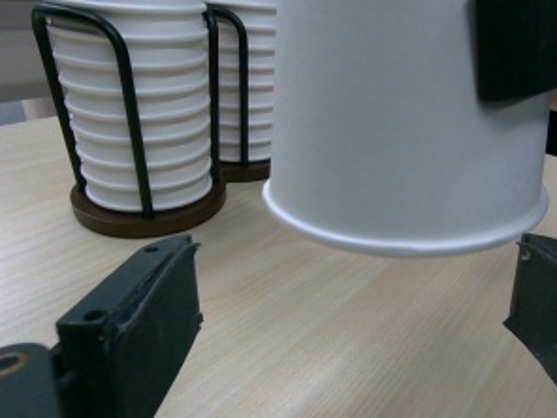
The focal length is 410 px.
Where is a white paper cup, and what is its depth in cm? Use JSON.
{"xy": [407, 162], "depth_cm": 9.2}
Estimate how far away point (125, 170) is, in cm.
24.8
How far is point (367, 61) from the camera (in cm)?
8.7
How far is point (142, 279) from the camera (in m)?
0.08
